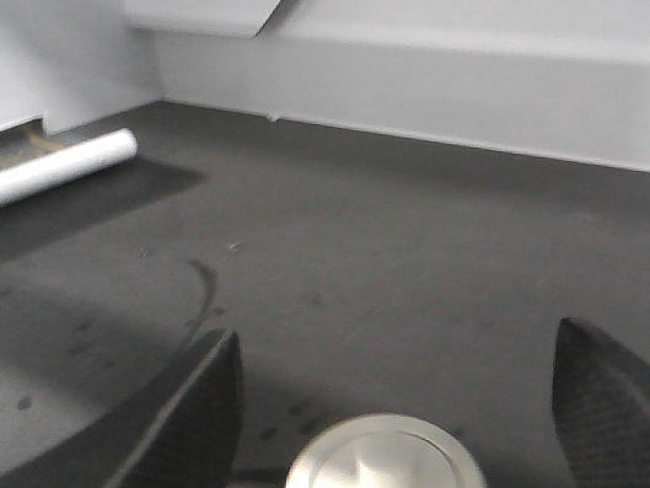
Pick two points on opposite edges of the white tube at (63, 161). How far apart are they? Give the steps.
Physical span ≈ 3.5 cm
Edge pixels: (60, 151), (70, 179)
Span in the image = √((70 - 60)² + (179 - 151)²) = 30 px
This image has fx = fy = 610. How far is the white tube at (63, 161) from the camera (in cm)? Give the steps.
Depth = focal length × physical span / span in the image = 610 × 3.5 / 30 = 71.2 cm
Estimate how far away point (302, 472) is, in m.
0.255
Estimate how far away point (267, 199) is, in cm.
70.3
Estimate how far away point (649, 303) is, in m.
0.504
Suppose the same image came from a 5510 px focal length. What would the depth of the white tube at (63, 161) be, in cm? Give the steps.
Depth = focal length × physical span / span in the image = 5510 × 3.5 / 30 = 642.8 cm
